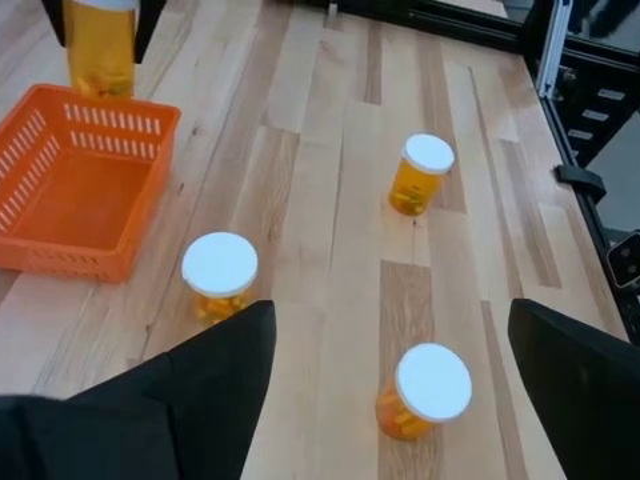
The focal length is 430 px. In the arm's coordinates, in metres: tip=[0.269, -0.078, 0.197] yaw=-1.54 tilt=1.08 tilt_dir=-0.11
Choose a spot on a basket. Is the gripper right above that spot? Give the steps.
Basket: at (44, 207)
Where the gripper would land: below the picture
Error right in the picture ≈ -0.212 m
Error up in the picture ≈ 0.182 m
Picture right, in the arm's axes = (cos(yaw), sin(yaw)) = (cos(-1.54), sin(-1.54)) = (0.031, -1.000)
Picture up, in the arm's axes = (-sin(yaw), cos(yaw)) = (1.000, 0.031)
Move = error right × picture right + error up × picture up = -0.212 × (0.031, -1.000) + 0.182 × (1.000, 0.031) = (0.175, 0.218) m
Target = tip + move = (0.269, -0.078) + (0.175, 0.218) = (0.444, 0.140) m
Distance to move = √(0.175² + 0.218²) = 0.280 m
Lined up (within 0.02 m)? 0.280 ≥ 0.02, so no
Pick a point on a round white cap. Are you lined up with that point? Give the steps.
Round white cap: at (430, 155)
Where the gripper would land: below the picture
Error right in the picture ≈ 0.085 m
Error up in the picture ≈ 0.247 m
Picture right, in the arm's axes = (cos(yaw), sin(yaw)) = (cos(-1.54), sin(-1.54)) = (0.031, -1.000)
Picture up, in the arm's axes = (-sin(yaw), cos(yaw)) = (1.000, 0.031)
Move = error right × picture right + error up × picture up = 0.085 × (0.031, -1.000) + 0.247 × (1.000, 0.031) = (0.250, -0.077) m
Target = tip + move = (0.269, -0.078) + (0.250, -0.077) = (0.519, -0.155) m
Distance to move = √(0.250² + (-0.077)²) = 0.262 m
Lined up (within 0.02 m)? 0.262 ≥ 0.02, so no
